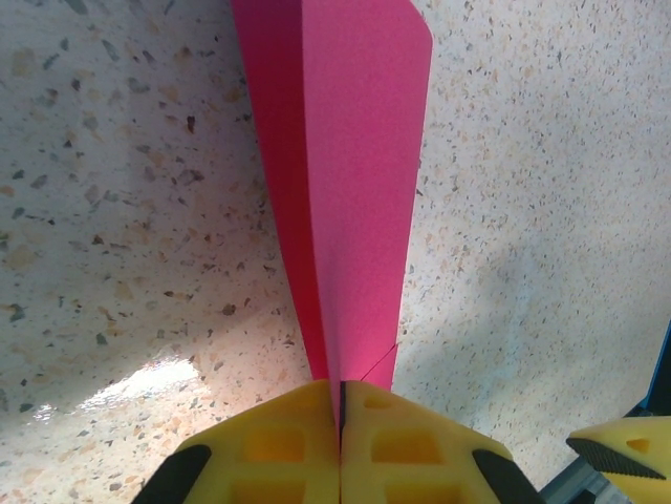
<question>Looking down the gripper's axis, how far ahead of the tips is the paper at pixel column 337, row 70? Report lengths in cm. Answer in JSON.</question>
<answer>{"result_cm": 4.3}</answer>
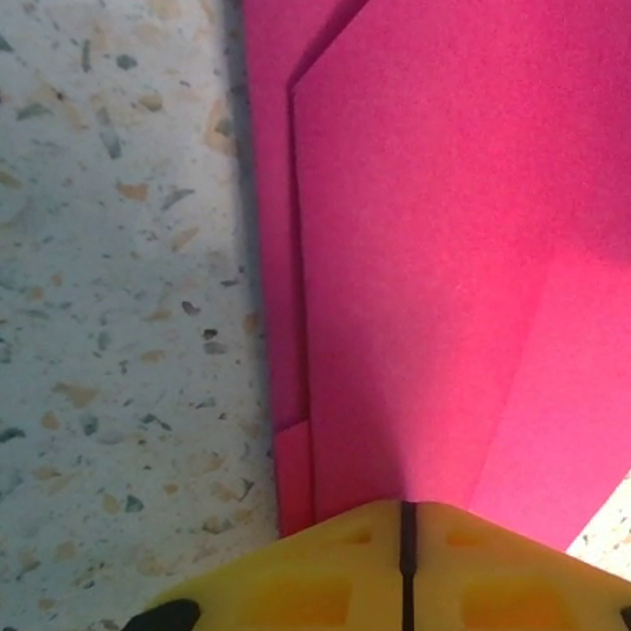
<question>Looking down the gripper's axis, how far ahead of the tips is the partly pink paper sheet at pixel column 533, row 129? Report lengths in cm. Answer in JSON.</question>
<answer>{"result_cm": 2.3}</answer>
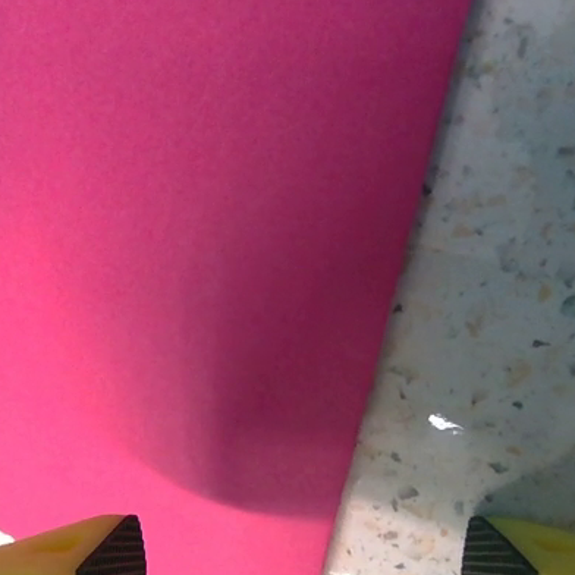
<question>Looking down the gripper's axis, how far ahead of the tips is the pink sheet at pixel column 185, row 154? Report lengths in cm. Answer in JSON.</question>
<answer>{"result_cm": 2.8}</answer>
